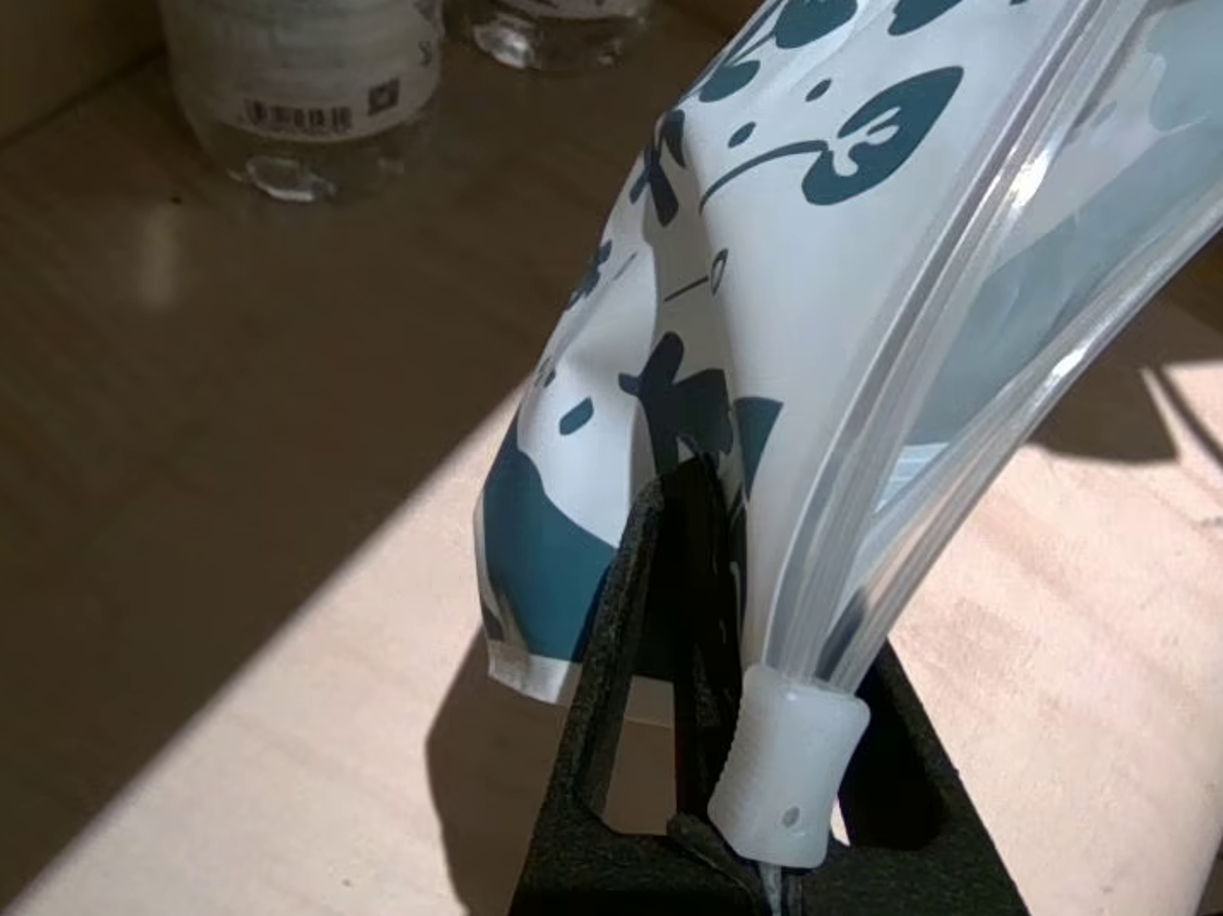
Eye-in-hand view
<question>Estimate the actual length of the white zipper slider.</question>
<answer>1.4 centimetres</answer>
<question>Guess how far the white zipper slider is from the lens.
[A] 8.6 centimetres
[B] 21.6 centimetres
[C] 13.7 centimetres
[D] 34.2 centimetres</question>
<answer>A</answer>
